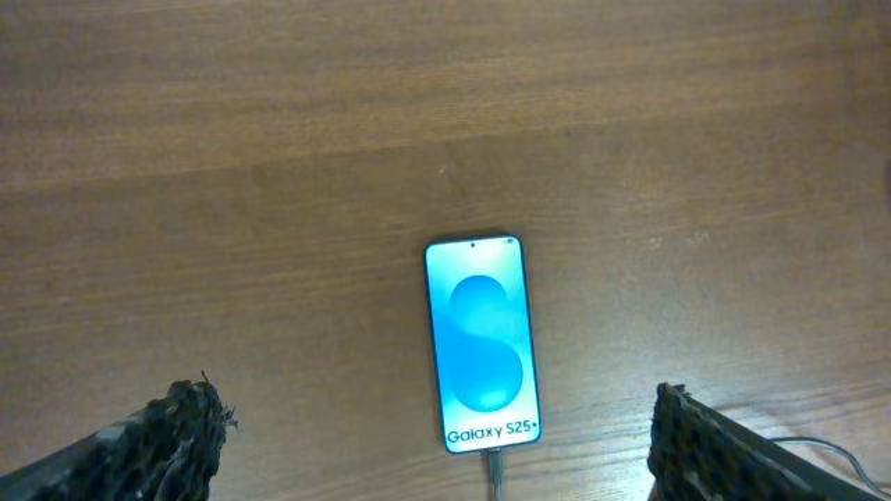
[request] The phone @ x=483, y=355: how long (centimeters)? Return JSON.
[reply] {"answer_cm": 15.7}
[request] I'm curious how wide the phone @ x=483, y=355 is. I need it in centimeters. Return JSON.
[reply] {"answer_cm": 7.4}
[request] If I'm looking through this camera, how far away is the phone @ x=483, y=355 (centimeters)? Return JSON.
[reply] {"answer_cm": 33.8}
